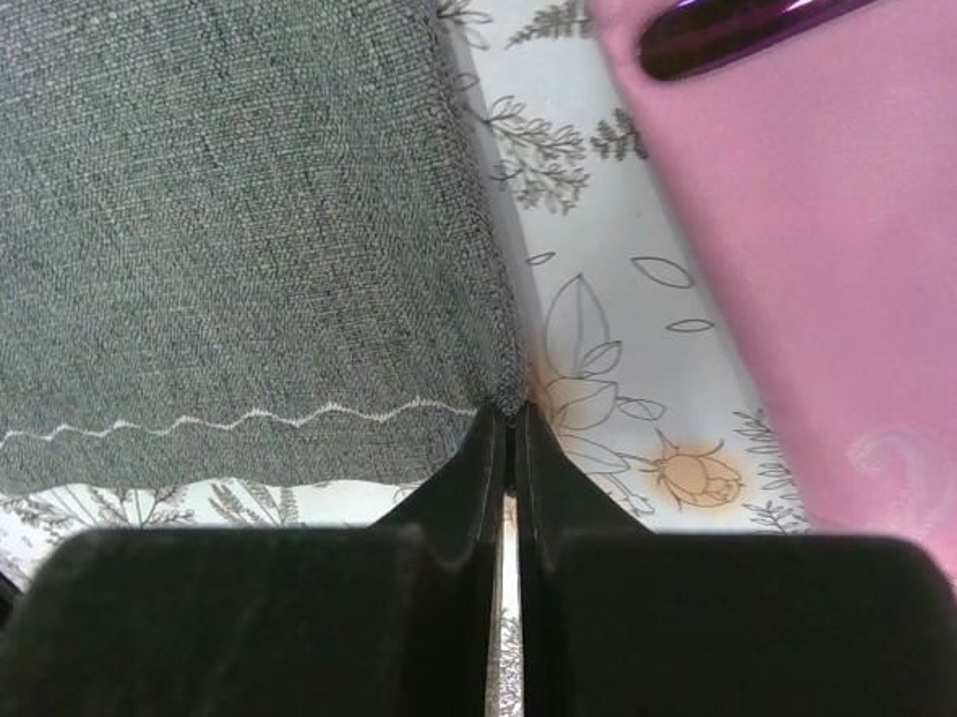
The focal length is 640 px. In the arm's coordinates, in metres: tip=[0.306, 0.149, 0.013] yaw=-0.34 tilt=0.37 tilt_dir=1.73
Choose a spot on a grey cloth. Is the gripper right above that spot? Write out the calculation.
Grey cloth: at (250, 253)
Where the gripper would land: (513, 416)
Error right in the picture ≈ -0.059 m
Error up in the picture ≈ 0.036 m
Picture right, in the arm's axes = (cos(yaw), sin(yaw)) = (cos(-0.34), sin(-0.34)) = (0.943, -0.333)
Picture up, in the arm's axes = (-sin(yaw), cos(yaw)) = (0.333, 0.943)
Move = error right × picture right + error up × picture up = -0.059 × (0.943, -0.333) + 0.036 × (0.333, 0.943) = (-0.044, 0.054) m
Goal = tip + move = (0.306, 0.149) + (-0.044, 0.054) = (0.262, 0.203) m
Distance to move = √((-0.044)² + 0.054²) = 0.070 m
Lined up (within 0.02 m)? 0.070 ≥ 0.02, so no
